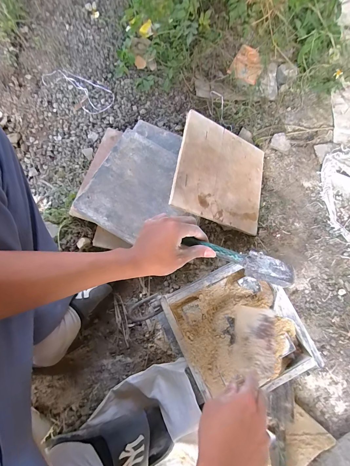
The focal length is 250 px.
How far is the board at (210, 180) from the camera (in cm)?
60.6
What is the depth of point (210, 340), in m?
0.456
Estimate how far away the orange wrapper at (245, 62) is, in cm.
72.2
